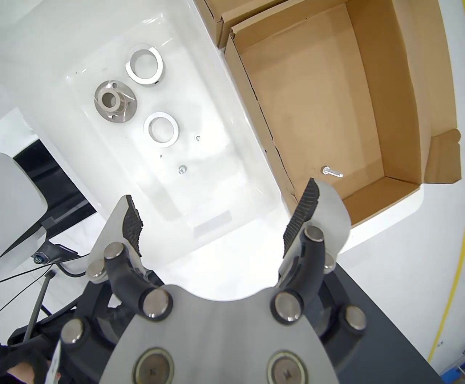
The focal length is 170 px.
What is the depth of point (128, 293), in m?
0.063
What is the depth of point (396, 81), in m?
0.225
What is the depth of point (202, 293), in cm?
37.8
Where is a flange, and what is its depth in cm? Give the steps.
Location: (125, 106)
Edge pixels: (101, 115), (129, 87)
Apparent span = √((129 − 101)² + (115 − 87)²) = 40 px
Real span ≈ 5.6 cm
Depth = focal length × real span / apparent span = 170 × 5.6 / 40 = 23.8 cm
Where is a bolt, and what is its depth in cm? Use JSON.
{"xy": [331, 172], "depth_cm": 29.3}
